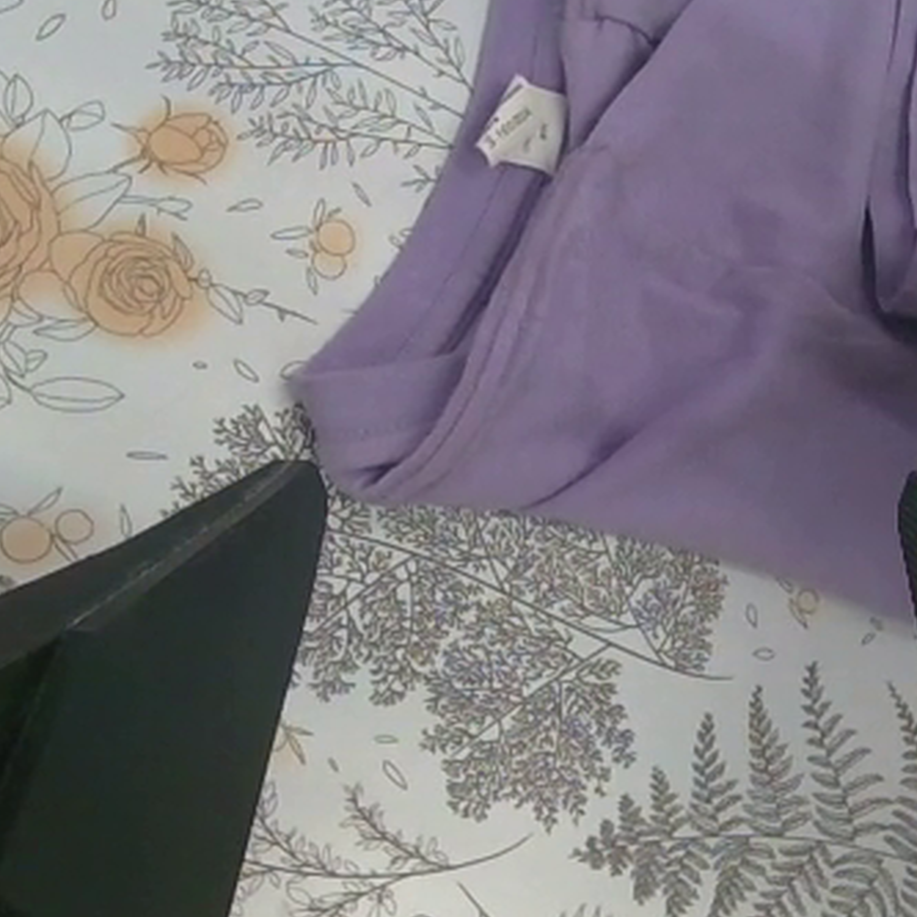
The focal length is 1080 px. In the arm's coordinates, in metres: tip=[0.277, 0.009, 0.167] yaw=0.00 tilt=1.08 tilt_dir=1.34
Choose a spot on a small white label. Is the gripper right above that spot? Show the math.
Small white label: at (527, 130)
Where the gripper would land: (409, 508)
Error right in the picture ~ 0.031 m
Error up in the picture ~ 0.105 m
Picture right, in the arm's axes = (cos(yaw), sin(yaw)) = (cos(0.00), sin(0.00)) = (1.000, 0.000)
Picture up, in the arm's axes = (-sin(yaw), cos(yaw)) = (0.000, 1.000)
Move = error right * picture right + error up * picture up = 0.031 * (1.000, 0.000) + 0.105 * (0.000, 1.000) = (0.031, 0.105) m
New position = tip + move = (0.277, 0.009) + (0.031, 0.105) = (0.308, 0.114) m
Distance to move = sqrt(0.031**2 + 0.105**2) = 0.109 m
Lined up (within 0.02 m)? 0.109 >= 0.02, so no
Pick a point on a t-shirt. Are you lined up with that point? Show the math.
T-shirt: at (643, 340)
Where the gripper would land: (409, 508)
Error right in the picture ~ 0.066 m
Error up in the picture ~ 0.048 m
Picture right, in the arm's axes = (cos(yaw), sin(yaw)) = (cos(0.00), sin(0.00)) = (1.000, 0.000)
Picture up, in the arm's axes = (-sin(yaw), cos(yaw)) = (0.000, 1.000)
Move = error right * picture right + error up * picture up = 0.066 * (1.000, 0.000) + 0.048 * (0.000, 1.000) = (0.066, 0.048) m
New position = tip + move = (0.277, 0.009) + (0.066, 0.048) = (0.343, 0.057) m
Distance to move = sqrt(0.066**2 + 0.048**2) = 0.082 m
Lined up (within 0.02 m)? 0.082 >= 0.02, so no
